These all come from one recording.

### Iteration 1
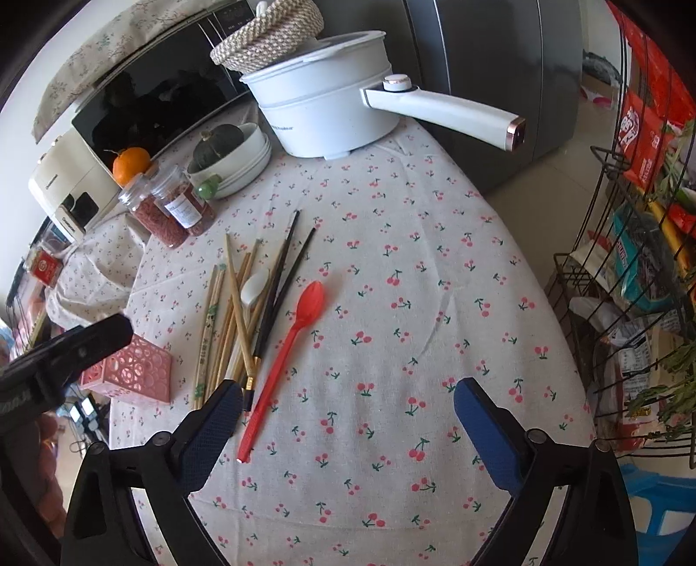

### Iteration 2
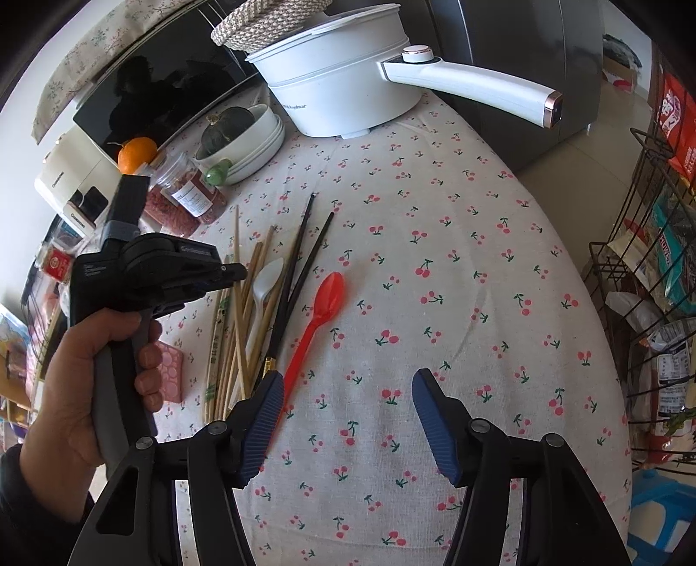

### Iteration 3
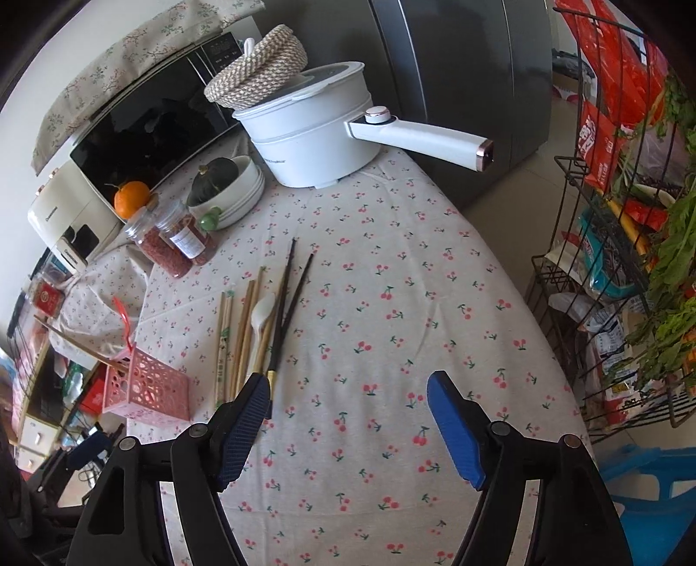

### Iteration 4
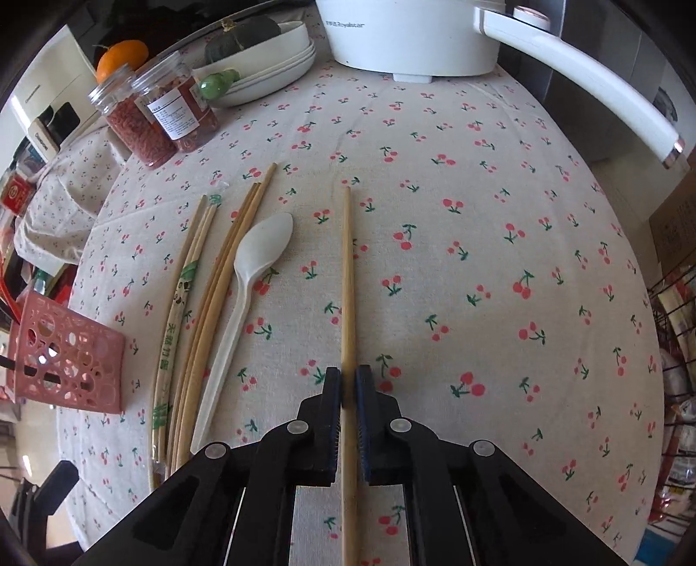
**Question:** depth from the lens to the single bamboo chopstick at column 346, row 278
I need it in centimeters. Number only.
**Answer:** 14.3

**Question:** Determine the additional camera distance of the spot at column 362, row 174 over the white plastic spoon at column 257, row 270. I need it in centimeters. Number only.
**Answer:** 2.6

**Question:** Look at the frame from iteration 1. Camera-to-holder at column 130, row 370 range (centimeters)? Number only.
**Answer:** 20.9

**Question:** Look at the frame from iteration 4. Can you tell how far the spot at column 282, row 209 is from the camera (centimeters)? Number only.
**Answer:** 17.0

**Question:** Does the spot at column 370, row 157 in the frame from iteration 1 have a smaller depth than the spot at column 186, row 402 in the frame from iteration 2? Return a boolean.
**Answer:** False

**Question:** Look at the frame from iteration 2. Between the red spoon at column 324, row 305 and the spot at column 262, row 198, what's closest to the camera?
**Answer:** red spoon at column 324, row 305

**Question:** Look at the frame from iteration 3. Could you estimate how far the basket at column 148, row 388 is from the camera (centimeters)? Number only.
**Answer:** 23.1

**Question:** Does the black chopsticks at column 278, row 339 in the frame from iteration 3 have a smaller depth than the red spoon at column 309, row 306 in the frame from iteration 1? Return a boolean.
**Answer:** False

